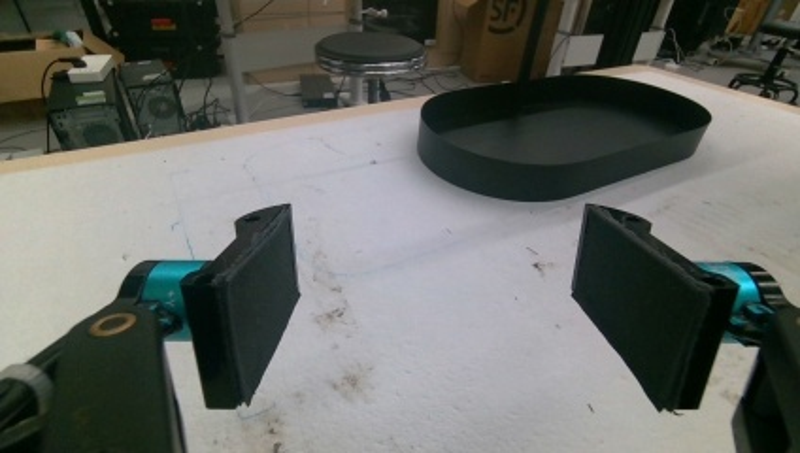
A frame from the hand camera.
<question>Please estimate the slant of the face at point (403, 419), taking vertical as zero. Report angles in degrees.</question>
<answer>about 90°</answer>
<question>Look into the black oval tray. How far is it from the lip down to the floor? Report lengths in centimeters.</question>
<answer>about 3.1 cm</answer>
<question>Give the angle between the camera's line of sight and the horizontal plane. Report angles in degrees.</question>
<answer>about 36°</answer>
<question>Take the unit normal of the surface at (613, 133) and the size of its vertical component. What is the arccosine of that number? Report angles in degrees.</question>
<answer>about 1°</answer>
